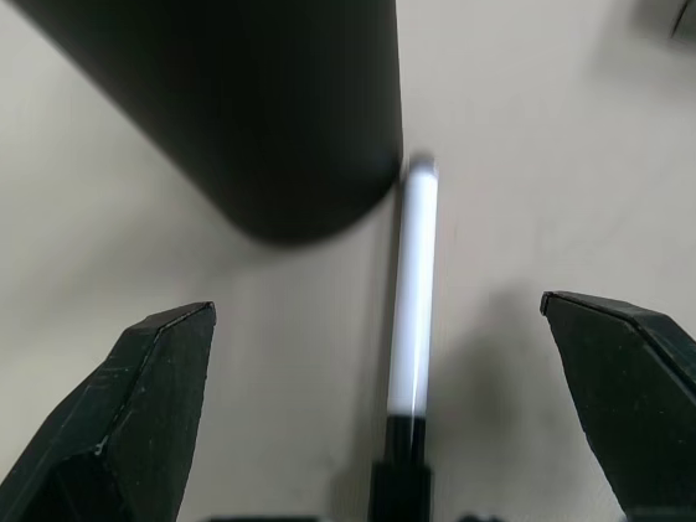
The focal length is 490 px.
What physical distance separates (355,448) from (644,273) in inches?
3.28

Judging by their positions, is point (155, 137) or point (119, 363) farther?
point (155, 137)

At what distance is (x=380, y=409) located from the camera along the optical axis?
117mm

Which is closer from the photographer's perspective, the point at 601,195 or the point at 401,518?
the point at 401,518

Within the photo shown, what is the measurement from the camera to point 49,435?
0.058 metres

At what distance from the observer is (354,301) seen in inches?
5.16

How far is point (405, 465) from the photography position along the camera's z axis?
0.103m

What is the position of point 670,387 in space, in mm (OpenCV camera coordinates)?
(43, 17, 67)

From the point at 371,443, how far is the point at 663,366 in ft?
0.215

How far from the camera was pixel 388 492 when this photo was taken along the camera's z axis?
101mm

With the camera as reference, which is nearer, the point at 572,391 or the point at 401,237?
the point at 572,391

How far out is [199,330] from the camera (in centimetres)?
9.1

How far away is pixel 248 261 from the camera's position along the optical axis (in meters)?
0.142

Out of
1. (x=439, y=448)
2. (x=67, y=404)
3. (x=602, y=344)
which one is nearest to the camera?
(x=67, y=404)

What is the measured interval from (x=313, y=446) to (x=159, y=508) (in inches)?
2.01

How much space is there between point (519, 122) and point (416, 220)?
4.8 centimetres

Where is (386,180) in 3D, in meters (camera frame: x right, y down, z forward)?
(0.011, -0.022, 0.136)

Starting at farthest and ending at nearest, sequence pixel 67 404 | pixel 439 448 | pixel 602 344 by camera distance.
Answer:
pixel 439 448 → pixel 602 344 → pixel 67 404

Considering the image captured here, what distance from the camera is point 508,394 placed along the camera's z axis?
0.113m

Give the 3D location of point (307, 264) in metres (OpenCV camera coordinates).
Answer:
(-0.012, 0.001, 0.138)

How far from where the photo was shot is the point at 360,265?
13.6 centimetres

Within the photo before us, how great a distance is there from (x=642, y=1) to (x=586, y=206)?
79 mm

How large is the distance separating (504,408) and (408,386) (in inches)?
0.86
